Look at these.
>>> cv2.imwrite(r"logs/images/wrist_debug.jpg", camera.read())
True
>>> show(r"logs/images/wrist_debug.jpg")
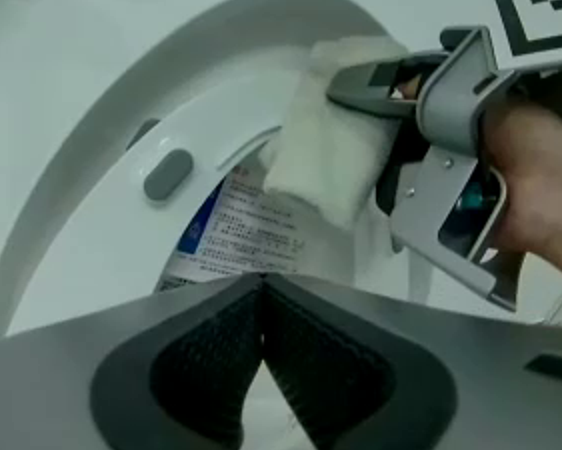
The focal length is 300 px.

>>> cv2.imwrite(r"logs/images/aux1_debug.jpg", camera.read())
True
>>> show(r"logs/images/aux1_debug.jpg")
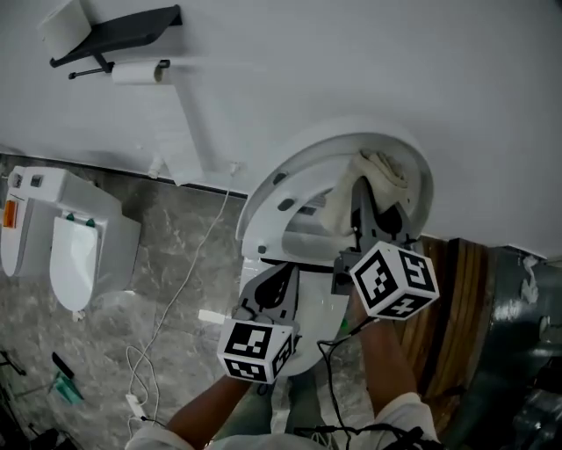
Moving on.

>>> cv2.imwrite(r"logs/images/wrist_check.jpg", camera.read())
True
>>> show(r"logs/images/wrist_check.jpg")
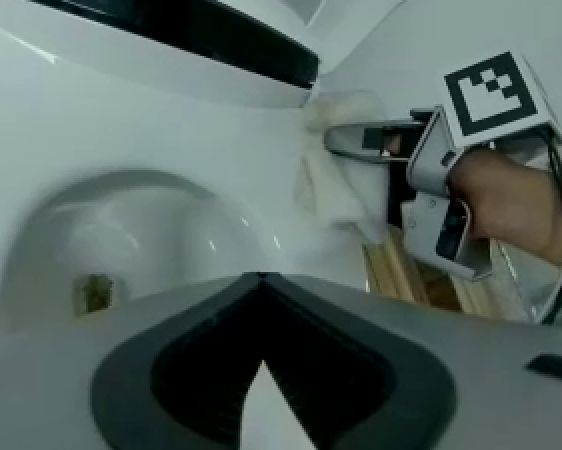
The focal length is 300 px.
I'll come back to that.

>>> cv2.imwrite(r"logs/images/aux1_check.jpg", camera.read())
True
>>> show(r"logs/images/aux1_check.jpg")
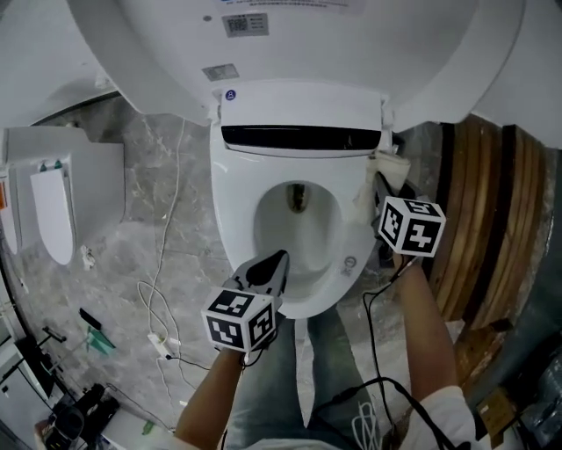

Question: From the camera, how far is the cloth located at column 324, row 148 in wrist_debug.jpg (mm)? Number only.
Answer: 204

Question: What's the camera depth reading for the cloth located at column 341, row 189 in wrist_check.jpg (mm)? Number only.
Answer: 284

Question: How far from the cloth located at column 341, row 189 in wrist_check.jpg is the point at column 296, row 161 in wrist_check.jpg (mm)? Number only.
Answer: 51

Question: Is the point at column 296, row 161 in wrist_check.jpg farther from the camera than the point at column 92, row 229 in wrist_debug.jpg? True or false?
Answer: True

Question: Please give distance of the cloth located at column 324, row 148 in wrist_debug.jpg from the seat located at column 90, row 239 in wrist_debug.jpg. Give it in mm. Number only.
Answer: 164

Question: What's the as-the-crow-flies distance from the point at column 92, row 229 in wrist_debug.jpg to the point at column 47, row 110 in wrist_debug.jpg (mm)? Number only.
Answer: 264

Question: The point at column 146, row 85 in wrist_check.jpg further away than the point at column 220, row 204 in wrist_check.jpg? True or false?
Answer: False

